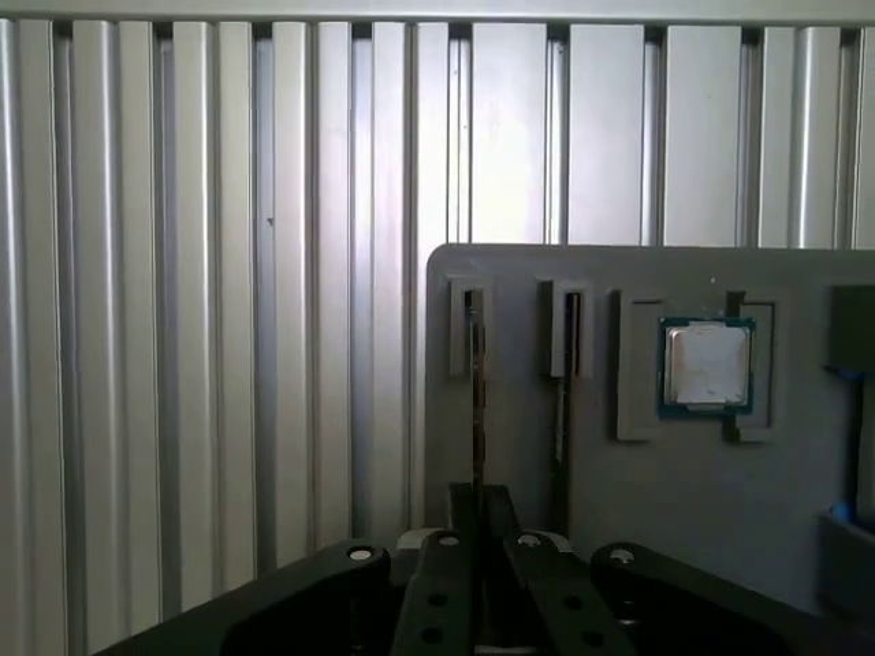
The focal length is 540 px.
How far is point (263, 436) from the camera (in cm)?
22.1
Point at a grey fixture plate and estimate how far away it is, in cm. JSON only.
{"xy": [725, 504], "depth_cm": 21.5}
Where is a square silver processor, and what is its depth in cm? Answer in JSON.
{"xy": [706, 351], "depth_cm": 20.0}
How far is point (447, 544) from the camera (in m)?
0.115
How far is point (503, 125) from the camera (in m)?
0.216
